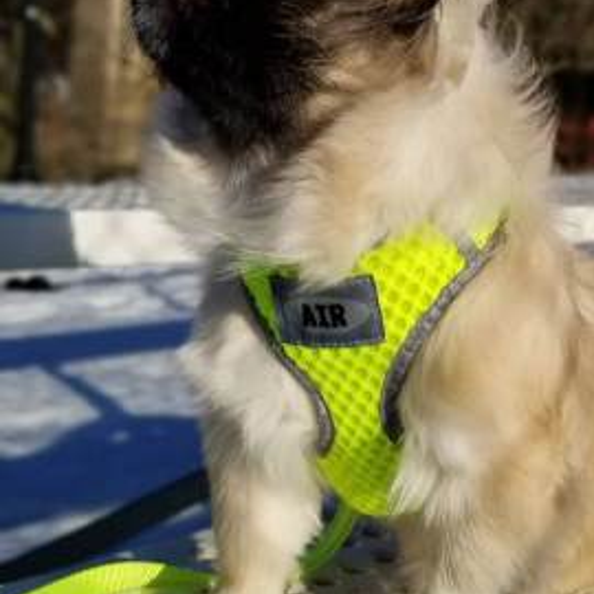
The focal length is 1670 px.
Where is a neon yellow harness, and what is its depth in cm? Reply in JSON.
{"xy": [364, 348], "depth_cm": 72.4}
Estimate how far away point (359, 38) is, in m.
0.738
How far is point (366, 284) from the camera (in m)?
0.728
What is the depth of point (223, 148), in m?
0.780
